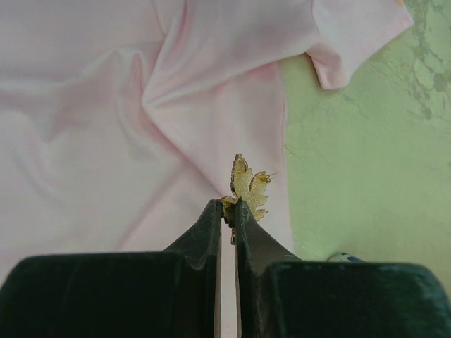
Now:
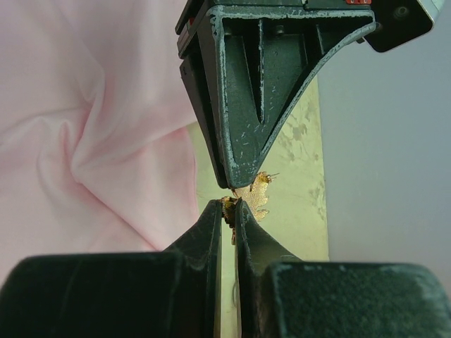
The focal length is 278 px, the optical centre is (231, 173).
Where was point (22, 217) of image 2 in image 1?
[97, 152]
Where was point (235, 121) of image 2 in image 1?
moved
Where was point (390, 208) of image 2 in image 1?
out of view
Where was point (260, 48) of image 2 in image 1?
out of view
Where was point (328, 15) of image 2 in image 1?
out of view
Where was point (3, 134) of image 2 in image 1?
[83, 66]
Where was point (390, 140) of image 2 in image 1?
out of view
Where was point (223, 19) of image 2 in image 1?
moved
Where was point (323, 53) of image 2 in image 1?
moved
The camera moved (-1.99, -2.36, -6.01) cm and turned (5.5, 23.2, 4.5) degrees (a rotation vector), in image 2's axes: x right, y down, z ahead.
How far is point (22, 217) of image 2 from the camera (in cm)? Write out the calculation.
Match in image 1: (97, 152)
Lens distortion: small
Without the rotation = (97, 152) rotated by (-5.5, -23.2, -4.5) degrees = (-88, 196)
Parallax in x = -88 − 22 = -110 px
Pixels from centre = -88 − 231 = -319 px
Depth = (focal length × move right − pixels from centre × move ahead) ÷ parallax = (278 × (-1.99) − (-319) × (-6.01)) ÷ (-110) = (-553.22 − 1917.19) ÷ (-110) = -2470.41 ÷ (-110) = 22.5 cm
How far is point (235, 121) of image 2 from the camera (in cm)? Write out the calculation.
Match in image 1: it moved, so can't triangulate
Estimated depth ≈ 13.7 cm
